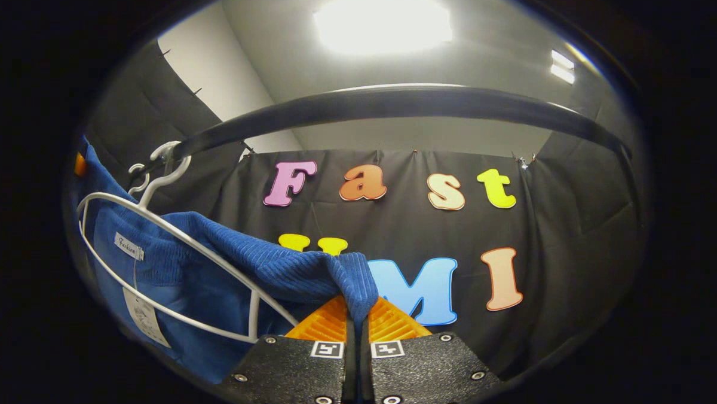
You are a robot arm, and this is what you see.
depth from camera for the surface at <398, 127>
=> Approx. 2264 mm.
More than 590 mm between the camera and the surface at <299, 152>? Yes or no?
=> Yes.
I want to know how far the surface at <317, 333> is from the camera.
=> Approx. 75 mm.
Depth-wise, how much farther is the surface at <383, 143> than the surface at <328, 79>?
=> Approx. 855 mm.
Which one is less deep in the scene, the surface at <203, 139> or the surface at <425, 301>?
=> The surface at <203, 139>.
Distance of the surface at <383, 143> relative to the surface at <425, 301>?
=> Approx. 2413 mm.
